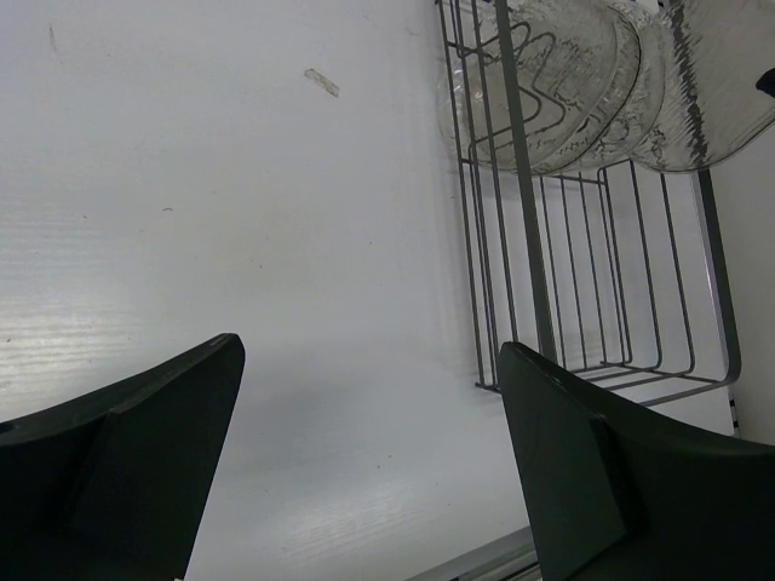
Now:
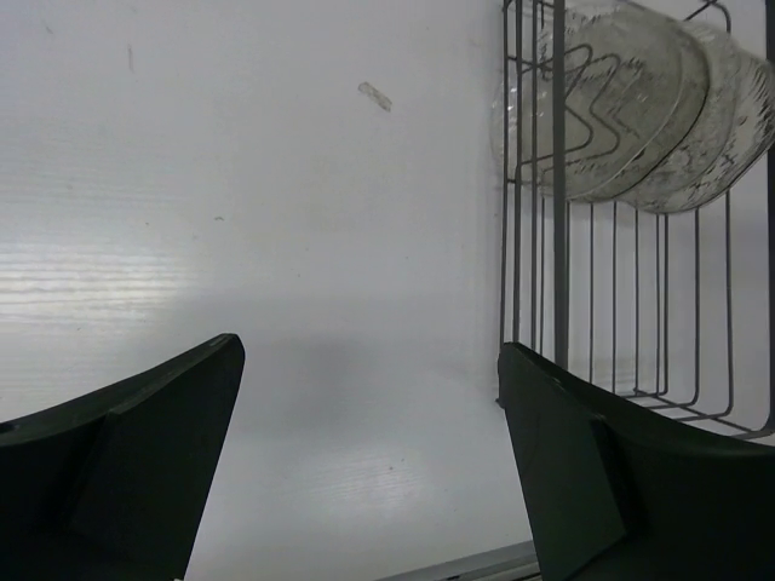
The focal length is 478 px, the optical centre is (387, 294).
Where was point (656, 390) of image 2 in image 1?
[622, 359]
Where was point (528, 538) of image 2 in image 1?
[523, 527]
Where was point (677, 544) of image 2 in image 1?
on the gripper
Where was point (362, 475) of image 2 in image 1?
[349, 477]
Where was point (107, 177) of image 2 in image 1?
[33, 168]
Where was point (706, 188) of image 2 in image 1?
[648, 153]
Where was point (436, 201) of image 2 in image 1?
[394, 186]
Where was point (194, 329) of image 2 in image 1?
[149, 332]
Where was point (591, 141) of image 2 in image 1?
[539, 113]
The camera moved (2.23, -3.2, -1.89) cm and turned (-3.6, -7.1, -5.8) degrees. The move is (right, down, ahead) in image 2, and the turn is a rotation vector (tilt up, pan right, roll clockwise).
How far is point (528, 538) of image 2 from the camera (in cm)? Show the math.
Match in image 1: (523, 527)
Lens distortion: small
With the camera's turn undone = (523, 527) rotated by (3.6, 7.1, 5.8) degrees = (561, 515)
Disparity in x = 561 - 528 = 33 px
Pixels from centre = 561 - 387 = 174 px
Depth = (focal length · move right - pixels from centre · move ahead) / disparity = (478 · 2.23 - 174 · (-1.89)) / 33 = (1065.94 - (-328.86)) / 33 = 1394.8 / 33 = 42.3 cm
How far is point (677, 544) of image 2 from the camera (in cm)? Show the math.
Match in image 1: it moves with the camera, so can't triangulate
Depth by eye ≈ 6.2 cm
